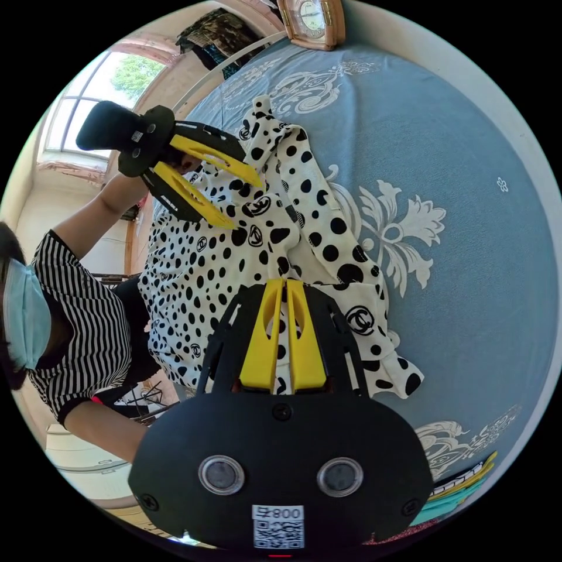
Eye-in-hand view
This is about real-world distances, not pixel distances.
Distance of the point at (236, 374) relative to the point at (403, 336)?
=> About 15.2 centimetres, straight-line.
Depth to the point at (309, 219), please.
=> I'd say 17.4 centimetres.
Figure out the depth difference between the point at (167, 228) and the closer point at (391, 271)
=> by 21.0 centimetres
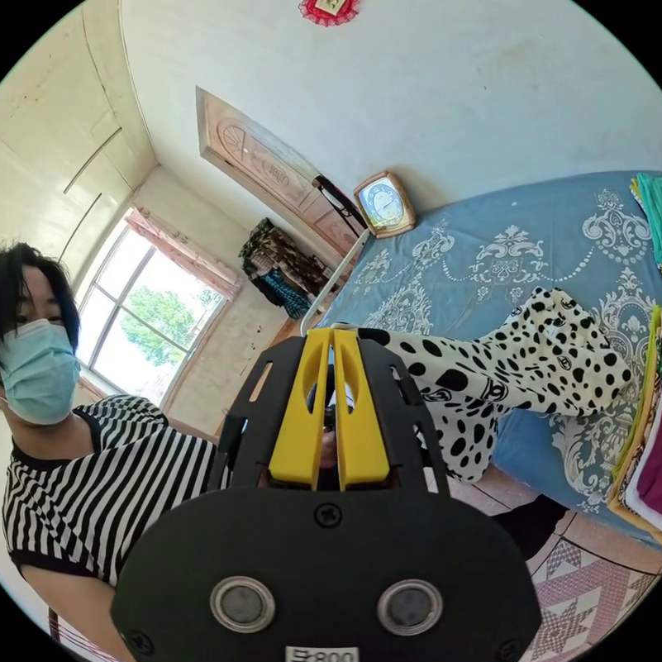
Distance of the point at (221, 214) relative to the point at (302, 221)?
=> About 134.0 centimetres, straight-line.
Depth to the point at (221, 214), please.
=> I'd say 255.8 centimetres.
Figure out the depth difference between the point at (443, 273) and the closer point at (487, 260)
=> by 12.4 centimetres
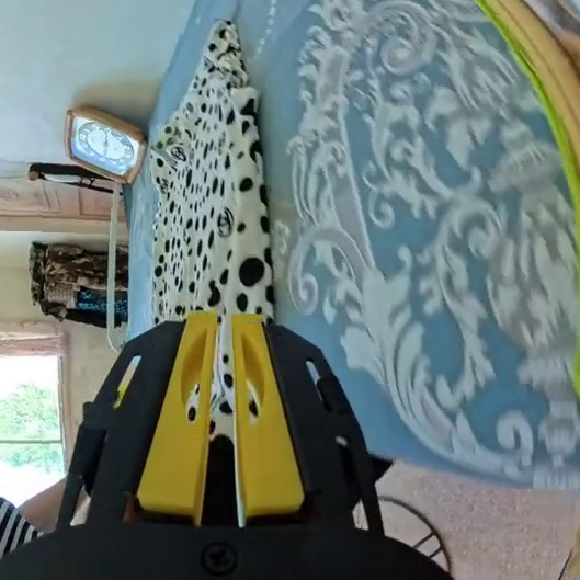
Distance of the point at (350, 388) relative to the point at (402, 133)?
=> About 15.0 centimetres, straight-line.
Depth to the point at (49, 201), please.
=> I'd say 141.3 centimetres.
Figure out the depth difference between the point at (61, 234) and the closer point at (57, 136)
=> by 85.3 centimetres
